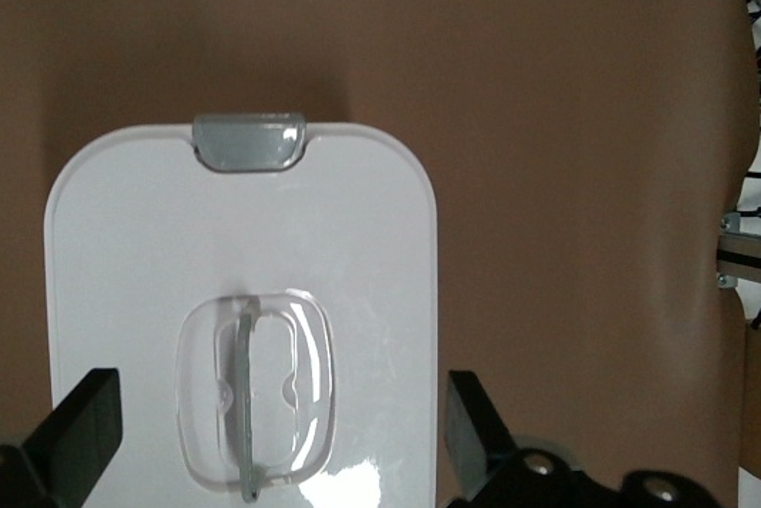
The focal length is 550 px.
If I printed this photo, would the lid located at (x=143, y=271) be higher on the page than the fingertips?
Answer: yes
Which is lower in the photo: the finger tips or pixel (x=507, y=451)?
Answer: pixel (x=507, y=451)
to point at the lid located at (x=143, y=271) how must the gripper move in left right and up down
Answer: 3.6 in to the left / 0.1 in up
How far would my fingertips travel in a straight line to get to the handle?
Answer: 7.4 in
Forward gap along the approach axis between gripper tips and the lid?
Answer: 6.1 in
